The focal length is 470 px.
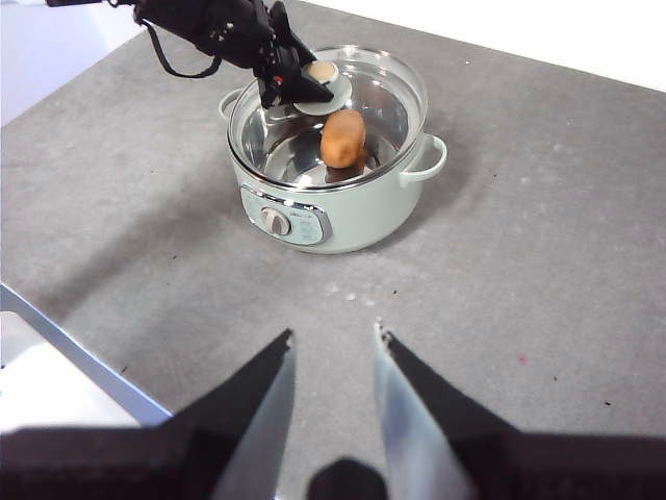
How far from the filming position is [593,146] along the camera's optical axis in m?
0.671

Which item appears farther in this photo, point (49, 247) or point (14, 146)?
point (14, 146)

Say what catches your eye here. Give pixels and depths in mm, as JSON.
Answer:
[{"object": "orange-brown potato", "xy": [343, 139], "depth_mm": 589}, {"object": "pot", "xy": [354, 219], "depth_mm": 537}, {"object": "lid", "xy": [385, 94], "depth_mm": 593}]

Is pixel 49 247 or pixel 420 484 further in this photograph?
pixel 49 247

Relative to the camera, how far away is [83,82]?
2.897 ft

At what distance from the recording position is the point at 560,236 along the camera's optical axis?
23.27 inches

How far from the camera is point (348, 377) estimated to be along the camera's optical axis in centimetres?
51.6

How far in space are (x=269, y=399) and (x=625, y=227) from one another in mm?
623

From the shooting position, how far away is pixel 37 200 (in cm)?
71.3

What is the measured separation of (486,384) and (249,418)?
1.516 feet

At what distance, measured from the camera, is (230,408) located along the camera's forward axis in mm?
85

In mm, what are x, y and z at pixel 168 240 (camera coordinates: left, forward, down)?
(239, 648, -12)

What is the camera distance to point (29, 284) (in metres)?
0.624

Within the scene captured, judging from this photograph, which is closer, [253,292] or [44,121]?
[253,292]

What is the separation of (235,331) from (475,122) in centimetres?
47.3

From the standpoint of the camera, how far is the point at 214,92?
2.726ft

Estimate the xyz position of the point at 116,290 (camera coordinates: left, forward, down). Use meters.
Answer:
(0.290, 0.607, 0.053)

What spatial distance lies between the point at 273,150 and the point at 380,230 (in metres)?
0.193
